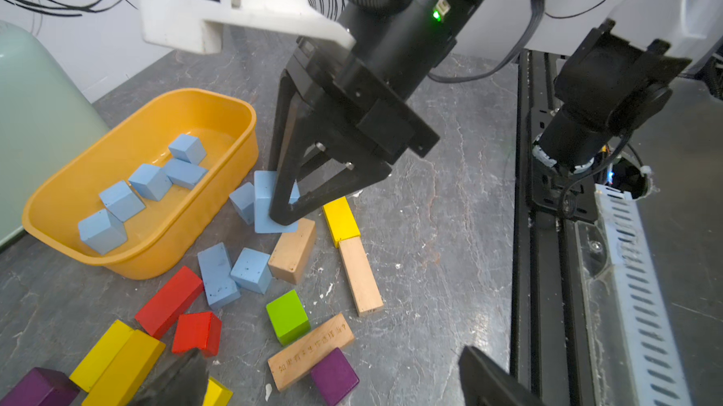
Is the yellow bin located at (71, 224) positioned less than 60 cm from the arm's fingertips?
1: No 2: Yes
=> 2
